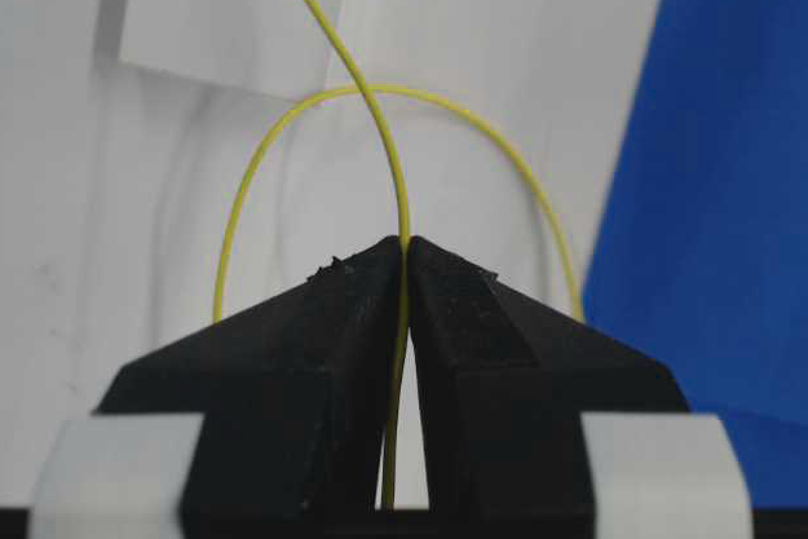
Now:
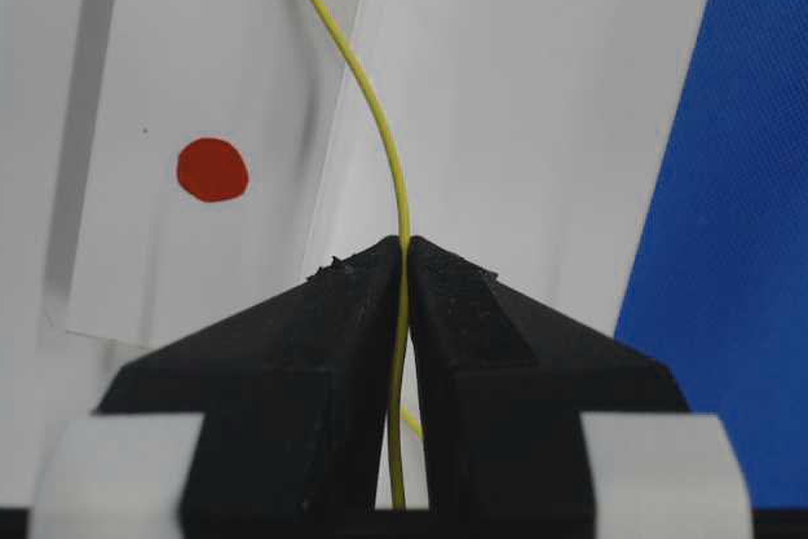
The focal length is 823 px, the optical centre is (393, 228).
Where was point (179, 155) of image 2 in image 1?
out of view
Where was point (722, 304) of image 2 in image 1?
[733, 73]
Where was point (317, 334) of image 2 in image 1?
on the gripper
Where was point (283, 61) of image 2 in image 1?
out of view
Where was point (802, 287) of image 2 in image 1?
out of view
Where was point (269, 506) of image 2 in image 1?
on the gripper
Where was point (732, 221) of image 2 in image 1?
out of view
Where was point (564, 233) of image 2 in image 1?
[584, 2]
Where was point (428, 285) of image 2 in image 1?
on the gripper
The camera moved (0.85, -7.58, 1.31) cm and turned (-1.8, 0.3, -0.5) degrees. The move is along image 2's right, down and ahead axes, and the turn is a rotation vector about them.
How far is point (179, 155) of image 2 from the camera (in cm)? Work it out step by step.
Match in image 1: out of view, so can't triangulate
Estimated depth ≈ 19.6 cm
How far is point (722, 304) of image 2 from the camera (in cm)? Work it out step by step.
Match in image 1: (733, 73)
Lens distortion: small
Without the rotation = (733, 73) rotated by (1.8, -0.3, 0.5) degrees = (732, 49)
Disparity in y = 49 - 304 = -255 px
Pixels from centre = 49 - 228 = -179 px
Depth = (focal length × move down - pixels from centre × move ahead) / disparity = (823 × (-7.58) - (-179) × 1.31) / (-255) = (-6238.34 - (-234.49)) / (-255) = -6003.85 / (-255) = 23.5 cm
